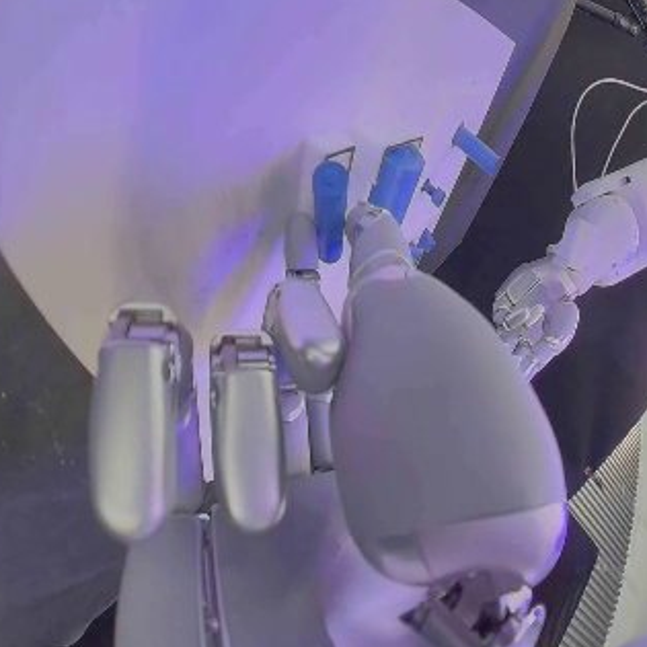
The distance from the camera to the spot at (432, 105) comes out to 157 mm.
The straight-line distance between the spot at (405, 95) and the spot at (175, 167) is 128 mm.
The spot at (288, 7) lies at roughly 65 mm from the camera.
